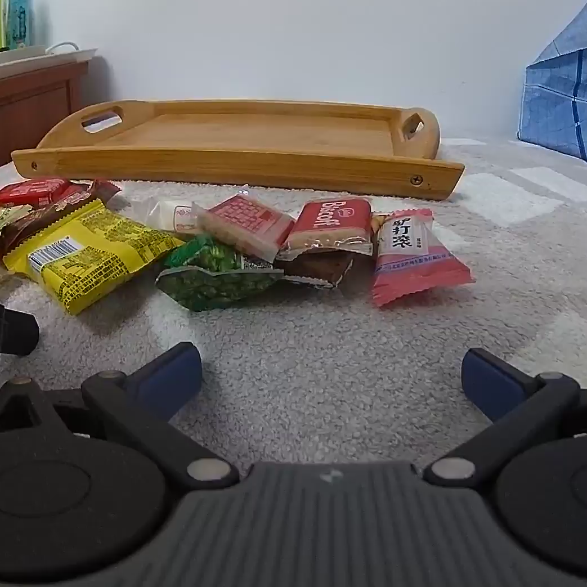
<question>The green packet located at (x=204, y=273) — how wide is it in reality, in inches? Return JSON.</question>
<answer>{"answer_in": 1.6}</answer>
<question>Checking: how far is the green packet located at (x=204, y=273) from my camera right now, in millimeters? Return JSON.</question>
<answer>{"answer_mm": 163}</answer>
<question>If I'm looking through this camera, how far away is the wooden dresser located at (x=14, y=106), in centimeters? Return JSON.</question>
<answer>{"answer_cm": 46.4}</answer>
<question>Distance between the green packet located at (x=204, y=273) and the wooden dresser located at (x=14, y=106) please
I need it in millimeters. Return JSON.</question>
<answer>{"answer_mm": 564}</answer>
